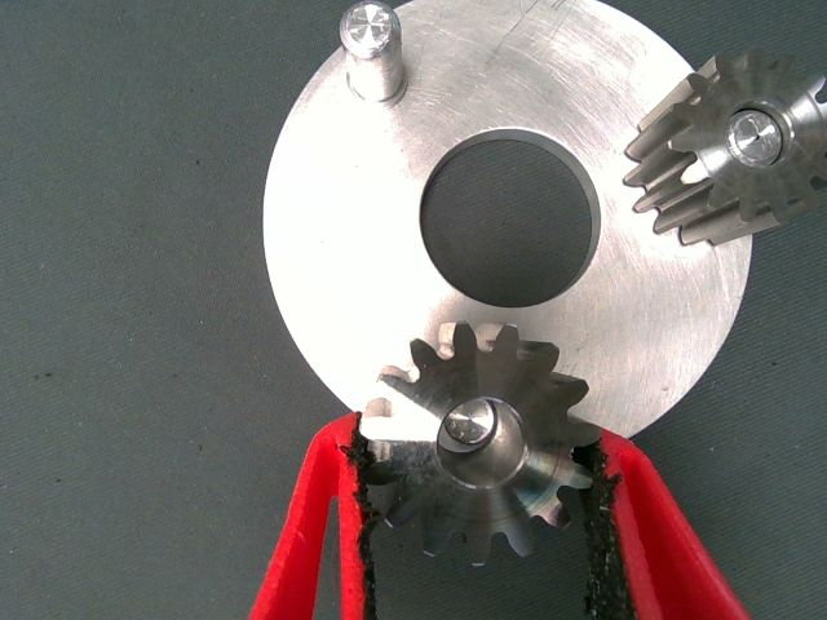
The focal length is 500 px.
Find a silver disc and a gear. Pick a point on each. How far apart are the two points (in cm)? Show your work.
Silver disc: pixel (558, 76), depth ≈ 14.0 cm
Gear: pixel (474, 438), depth ≈ 8.5 cm
Difference in the image plane ≈ 9.3 cm
Depth difference = 14.0 - 8.5 = 5.5 cm
Straight-line distance = sqrt(difference in the image plane^2 + depth difference^2) = sqrt(9.3^2 + 5.5^2) = 10.8 cm
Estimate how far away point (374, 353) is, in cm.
13.4
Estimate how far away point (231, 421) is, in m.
0.138
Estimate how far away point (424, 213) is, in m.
0.143
